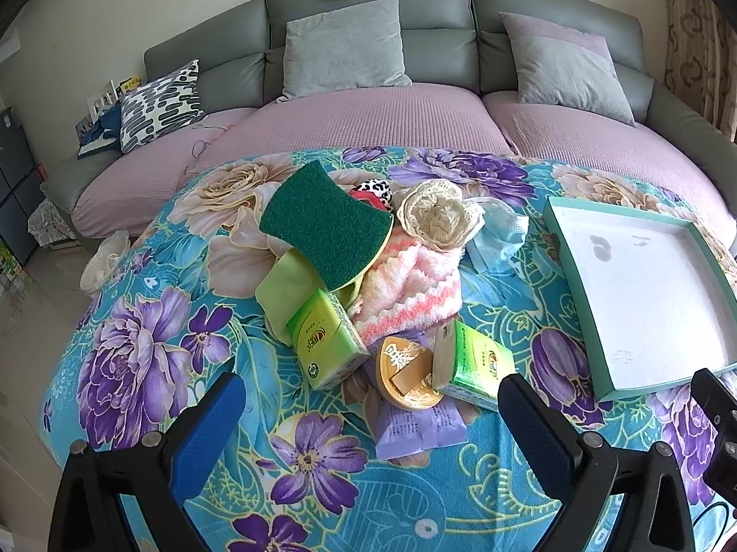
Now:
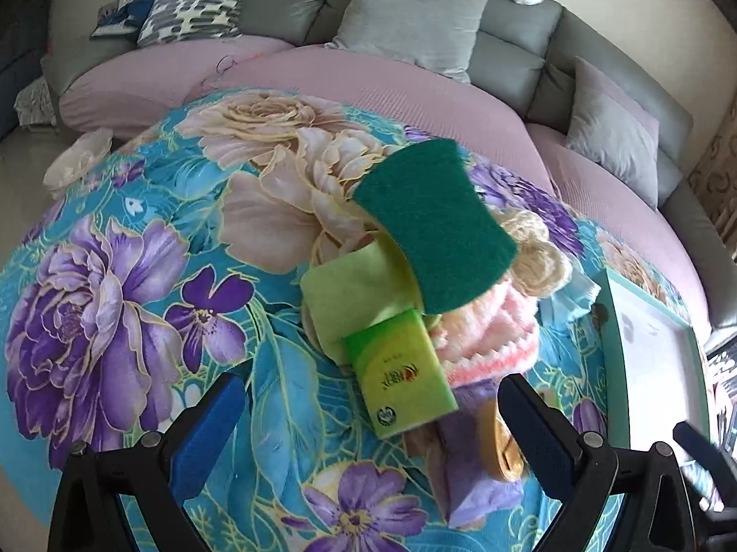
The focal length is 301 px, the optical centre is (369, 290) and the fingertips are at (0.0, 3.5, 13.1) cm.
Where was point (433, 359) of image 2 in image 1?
[335, 321]
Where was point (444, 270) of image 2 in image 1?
[332, 255]
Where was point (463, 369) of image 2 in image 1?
[372, 325]
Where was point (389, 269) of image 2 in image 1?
[301, 267]
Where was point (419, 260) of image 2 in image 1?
[313, 253]
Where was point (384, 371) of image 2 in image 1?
[307, 339]
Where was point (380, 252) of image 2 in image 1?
[291, 257]
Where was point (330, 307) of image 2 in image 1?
[275, 307]
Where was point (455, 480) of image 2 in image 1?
[380, 418]
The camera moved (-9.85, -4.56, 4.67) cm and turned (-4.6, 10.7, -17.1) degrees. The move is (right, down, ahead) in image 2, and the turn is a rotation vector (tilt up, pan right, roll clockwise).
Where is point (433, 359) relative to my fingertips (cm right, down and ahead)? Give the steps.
In image 1: (335, 321)
Lens distortion: small
Corrected for the turn = (335, 321) rotated by (4.6, -10.7, 17.1) degrees = (273, 277)
Shift in x = 273 - 433 = -160 px
Pixels from centre = 273 - 369 = -96 px
Depth = (focal length * move right - pixels from centre * move ahead) / shift = (301 * (-9.85) - (-96) * 4.67) / (-160) = (-2964.85 - (-448.32)) / (-160) = -2516.53 / (-160) = 15.7 cm
Right of the camera ~ 3.5 cm
Down from the camera ~ 3.7 cm
Offset = (right, down, depth) - fingertips = (3.5, 3.7, 15.7) - (0.0, 3.5, 13.1) = (3.5, 0.2, 2.6) cm
Between the fingers? no
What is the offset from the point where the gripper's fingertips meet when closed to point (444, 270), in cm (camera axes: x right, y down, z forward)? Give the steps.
In image 1: (332, 255)
Lens distortion: small
Corrected for the turn = (332, 255) rotated by (4.6, -10.7, 17.1) degrees = (289, 210)
Shift in x = 289 - 444 = -155 px
Pixels from centre = 289 - 369 = -80 px
Depth = (focal length * move right - pixels from centre * move ahead) / shift = (301 * (-9.85) - (-80) * 4.67) / (-155) = (-2964.85 - (-373.6)) / (-155) = -2591.25 / (-155) = 16.7 cm
Right of the camera ~ 4.3 cm
Down from the camera ~ -1.2 cm
Offset = (right, down, depth) - fingertips = (4.3, -1.2, 16.7) - (0.0, 3.5, 13.1) = (4.3, -4.7, 3.6) cm
Between the fingers? no
